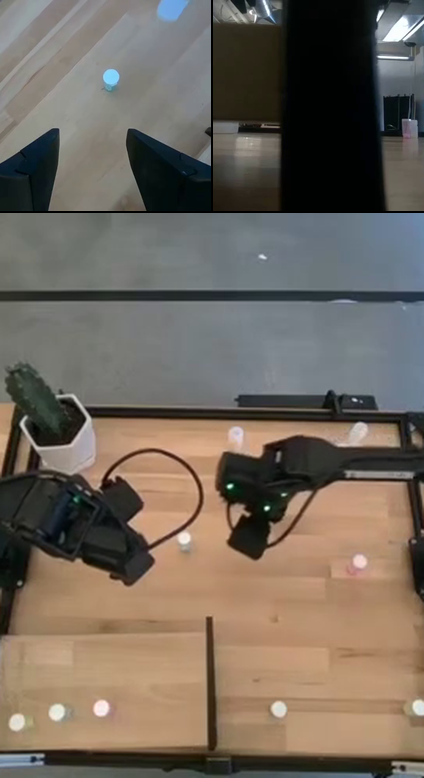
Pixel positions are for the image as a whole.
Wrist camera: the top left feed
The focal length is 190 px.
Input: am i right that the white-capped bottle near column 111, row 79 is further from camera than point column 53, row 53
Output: No.
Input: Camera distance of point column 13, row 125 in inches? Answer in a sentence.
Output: That's 14.3 inches.
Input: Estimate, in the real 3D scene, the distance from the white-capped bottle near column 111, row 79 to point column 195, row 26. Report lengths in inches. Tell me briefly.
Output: Best guess: 8.5 inches.
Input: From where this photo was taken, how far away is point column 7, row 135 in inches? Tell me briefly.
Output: 14.2 inches.
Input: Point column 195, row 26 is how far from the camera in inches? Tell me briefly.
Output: 15.8 inches or so.
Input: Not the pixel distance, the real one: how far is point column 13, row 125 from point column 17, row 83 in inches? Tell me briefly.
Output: Around 3.5 inches, point to point.
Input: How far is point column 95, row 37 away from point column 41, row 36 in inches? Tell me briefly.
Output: Roughly 4.6 inches.
